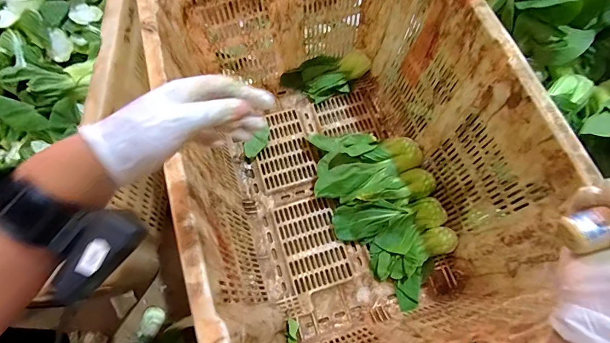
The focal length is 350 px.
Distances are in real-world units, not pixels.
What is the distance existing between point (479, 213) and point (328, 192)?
0.931 feet

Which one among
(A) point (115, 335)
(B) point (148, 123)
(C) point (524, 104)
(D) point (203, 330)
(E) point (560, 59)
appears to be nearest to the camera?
(B) point (148, 123)

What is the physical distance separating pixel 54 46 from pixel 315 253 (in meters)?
0.625

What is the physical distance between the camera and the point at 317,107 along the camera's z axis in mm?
847

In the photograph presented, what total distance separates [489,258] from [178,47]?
0.655m

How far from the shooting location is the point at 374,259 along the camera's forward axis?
710 mm

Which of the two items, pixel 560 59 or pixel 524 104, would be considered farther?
pixel 560 59

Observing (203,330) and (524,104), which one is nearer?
(203,330)

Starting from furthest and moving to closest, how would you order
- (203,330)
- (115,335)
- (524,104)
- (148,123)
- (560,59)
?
(115,335), (560,59), (524,104), (203,330), (148,123)

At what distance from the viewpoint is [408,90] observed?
0.755 meters

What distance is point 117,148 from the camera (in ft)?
0.806

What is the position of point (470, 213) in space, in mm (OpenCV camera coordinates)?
(310, 80, 655)

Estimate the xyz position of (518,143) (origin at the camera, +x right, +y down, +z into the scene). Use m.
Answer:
(0.299, -0.039, 0.487)

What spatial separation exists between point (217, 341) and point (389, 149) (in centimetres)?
52.0

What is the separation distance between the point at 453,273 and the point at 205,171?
20.63 inches

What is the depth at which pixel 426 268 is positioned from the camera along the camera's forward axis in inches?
27.75

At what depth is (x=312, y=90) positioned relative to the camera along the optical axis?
836 millimetres

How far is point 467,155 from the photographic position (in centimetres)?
62.0

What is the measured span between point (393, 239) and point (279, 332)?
0.935ft

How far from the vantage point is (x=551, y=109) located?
1.424 ft

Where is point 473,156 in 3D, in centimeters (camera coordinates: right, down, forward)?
(29.2, -2.6, 60.6)

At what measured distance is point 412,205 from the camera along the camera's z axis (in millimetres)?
713

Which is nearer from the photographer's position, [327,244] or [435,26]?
[435,26]
